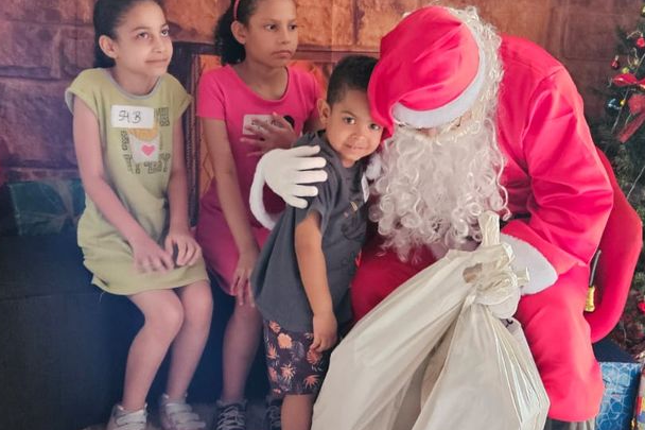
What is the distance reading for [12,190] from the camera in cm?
261

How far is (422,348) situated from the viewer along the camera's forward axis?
67.3 inches

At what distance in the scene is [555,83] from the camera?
178 cm

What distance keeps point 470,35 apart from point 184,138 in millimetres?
1005

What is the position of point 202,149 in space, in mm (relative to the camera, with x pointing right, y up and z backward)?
(-403, 223, -2652)

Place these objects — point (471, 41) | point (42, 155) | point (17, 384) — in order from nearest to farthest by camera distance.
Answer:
point (471, 41)
point (17, 384)
point (42, 155)

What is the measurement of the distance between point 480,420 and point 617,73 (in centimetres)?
140

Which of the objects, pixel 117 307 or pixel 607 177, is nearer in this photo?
pixel 607 177

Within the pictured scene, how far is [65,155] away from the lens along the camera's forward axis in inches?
104

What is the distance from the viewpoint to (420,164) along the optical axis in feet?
5.92

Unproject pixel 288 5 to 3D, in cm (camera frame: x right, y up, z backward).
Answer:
(-9, 58, -215)

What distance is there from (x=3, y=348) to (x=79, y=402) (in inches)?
10.3

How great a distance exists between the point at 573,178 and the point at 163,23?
1.14m

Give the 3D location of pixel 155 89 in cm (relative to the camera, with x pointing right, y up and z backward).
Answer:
(-46, 34, -216)

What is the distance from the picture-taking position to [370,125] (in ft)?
5.85

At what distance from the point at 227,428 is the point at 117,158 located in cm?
80

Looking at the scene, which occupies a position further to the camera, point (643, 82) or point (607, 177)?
point (643, 82)

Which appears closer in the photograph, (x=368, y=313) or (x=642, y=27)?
(x=368, y=313)

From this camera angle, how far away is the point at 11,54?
255 centimetres

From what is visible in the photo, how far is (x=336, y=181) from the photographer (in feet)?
5.99

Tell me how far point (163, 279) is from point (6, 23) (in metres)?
1.05

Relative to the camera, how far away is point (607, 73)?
9.17 ft

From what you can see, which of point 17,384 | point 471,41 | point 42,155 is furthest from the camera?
point 42,155
